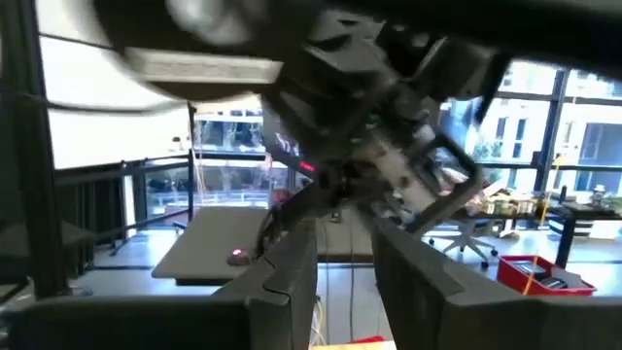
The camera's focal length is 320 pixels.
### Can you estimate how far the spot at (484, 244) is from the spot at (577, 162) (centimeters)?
187.1 cm

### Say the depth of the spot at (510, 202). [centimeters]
216.1 cm

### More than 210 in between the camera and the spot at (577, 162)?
No

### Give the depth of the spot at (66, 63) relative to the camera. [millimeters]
2103 mm

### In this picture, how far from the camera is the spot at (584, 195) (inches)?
101.0 in

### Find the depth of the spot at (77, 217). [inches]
93.9 in

